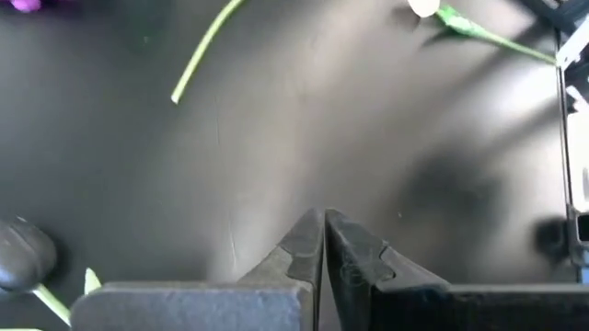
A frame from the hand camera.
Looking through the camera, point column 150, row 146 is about twenty-two centimetres away.
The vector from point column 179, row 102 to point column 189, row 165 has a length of five centimetres.
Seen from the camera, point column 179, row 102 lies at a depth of twenty-three centimetres.
